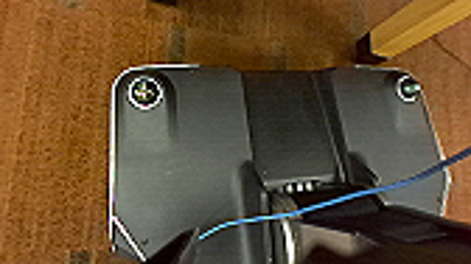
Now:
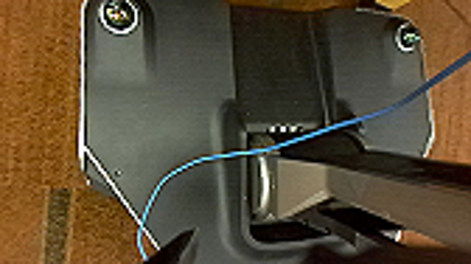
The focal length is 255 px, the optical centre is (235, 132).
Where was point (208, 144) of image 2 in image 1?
[231, 206]
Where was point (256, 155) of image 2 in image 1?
[279, 220]
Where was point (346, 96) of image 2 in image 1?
[357, 149]
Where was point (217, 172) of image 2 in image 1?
[241, 234]
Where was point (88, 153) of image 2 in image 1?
[116, 223]
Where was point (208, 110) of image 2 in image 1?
[228, 173]
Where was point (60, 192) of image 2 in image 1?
[79, 254]
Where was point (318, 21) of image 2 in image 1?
[321, 79]
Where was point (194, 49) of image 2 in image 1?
[212, 116]
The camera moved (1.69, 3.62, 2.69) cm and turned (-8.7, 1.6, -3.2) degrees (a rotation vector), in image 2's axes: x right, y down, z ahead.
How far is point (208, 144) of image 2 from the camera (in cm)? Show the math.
In image 1: (231, 206)
Lens distortion: small
With the camera's turn undone = (231, 206) rotated by (8.7, -1.6, 3.2) degrees = (221, 165)
Disparity in y = 165 − 144 = 21 px
Pixels from centre = 165 − 132 = 33 px
Depth = (focal length × move down − pixels from centre × move ahead) ÷ disparity = (255 × 3.62 − 33 × 2.69) ÷ 21 = (923.1 − 88.77) ÷ 21 = 834.33 ÷ 21 = 39.7 cm
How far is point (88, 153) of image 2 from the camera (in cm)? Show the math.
In image 1: (116, 223)
Lens distortion: small
With the camera's turn undone = (116, 223) rotated by (8.7, -1.6, 3.2) degrees = (108, 176)
Disparity in y = 176 − 153 = 23 px
Pixels from centre = 176 − 132 = 44 px
Depth = (focal length × move down − pixels from centre × move ahead) ÷ disparity = (255 × 3.62 − 44 × 2.69) ÷ 23 = (923.1 − 118.36) ÷ 23 = 804.74 ÷ 23 = 35.0 cm
